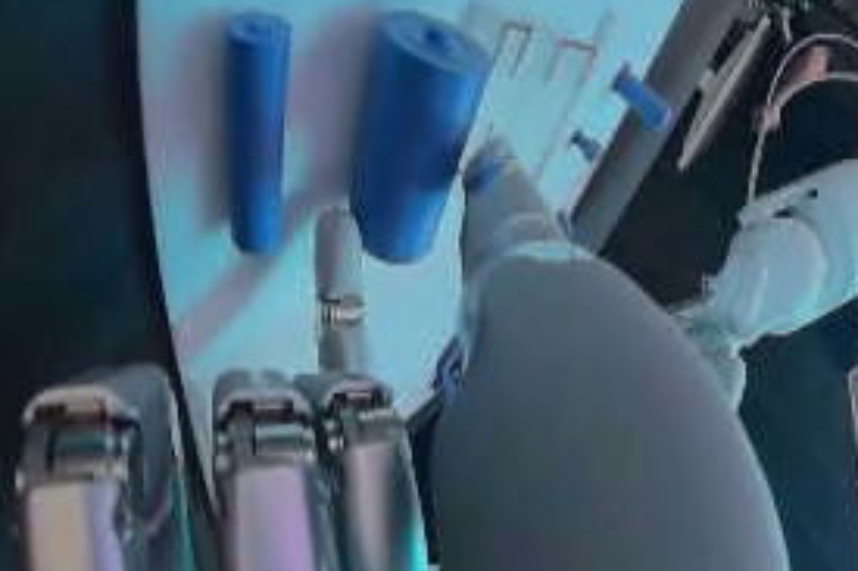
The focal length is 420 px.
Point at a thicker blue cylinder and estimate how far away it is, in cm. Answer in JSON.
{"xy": [419, 135], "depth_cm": 10.9}
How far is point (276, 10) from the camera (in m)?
0.086
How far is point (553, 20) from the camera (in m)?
0.168
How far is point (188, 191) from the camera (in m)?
0.097
